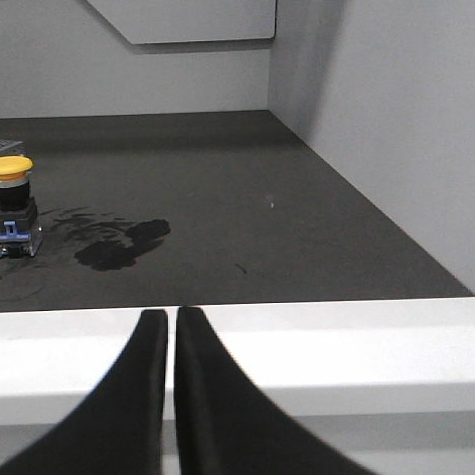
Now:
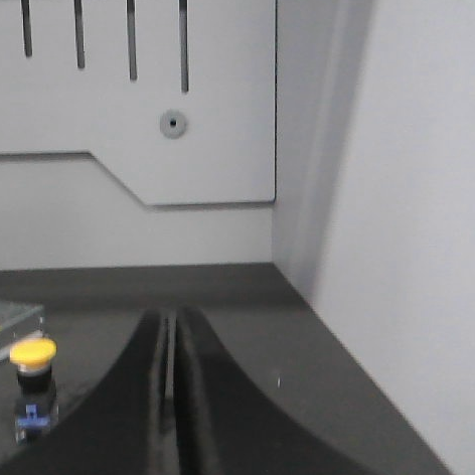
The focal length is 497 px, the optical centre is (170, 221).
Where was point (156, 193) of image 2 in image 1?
[143, 30]
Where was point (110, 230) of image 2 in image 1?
[93, 75]
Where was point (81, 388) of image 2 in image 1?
[65, 215]
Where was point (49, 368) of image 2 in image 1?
[27, 182]
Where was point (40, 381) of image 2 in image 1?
[18, 198]
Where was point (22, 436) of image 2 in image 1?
[3, 252]
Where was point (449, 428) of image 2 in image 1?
[453, 232]
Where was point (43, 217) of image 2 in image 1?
[19, 59]
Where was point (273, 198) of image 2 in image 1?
[272, 34]
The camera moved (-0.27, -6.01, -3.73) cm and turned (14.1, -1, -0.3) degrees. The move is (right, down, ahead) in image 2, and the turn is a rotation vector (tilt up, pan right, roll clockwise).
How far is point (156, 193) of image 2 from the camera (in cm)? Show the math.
In image 1: (143, 30)
Lens distortion: small
Without the rotation = (143, 30) rotated by (-14.1, 1, 0.3) degrees = (154, 161)
Parallax in y = 161 - 193 = -32 px
Pixels from centre = 161 - 221 = -60 px
Depth = (focal length * move down - pixels from centre * move ahead) / parallax = (497 * (-6.01) - (-60) * (-3.73)) / (-32) = (-2986.97 - 223.8) / (-32) = -3210.77 / (-32) = 100.3 cm
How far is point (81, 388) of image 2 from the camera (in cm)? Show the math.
In image 1: (65, 215)
Lens distortion: small
Without the rotation = (65, 215) rotated by (-14.1, 1, 0.3) degrees = (71, 339)
Parallax in y = 339 - 388 = -49 px
Pixels from centre = 339 - 221 = 118 px
Depth = (focal length * move down - pixels from centre * move ahead) / parallax = (497 * (-6.01) - 118 * (-3.73)) / (-49) = (-2986.97 - (-440.14)) / (-49) = -2546.83 / (-49) = 52.0 cm
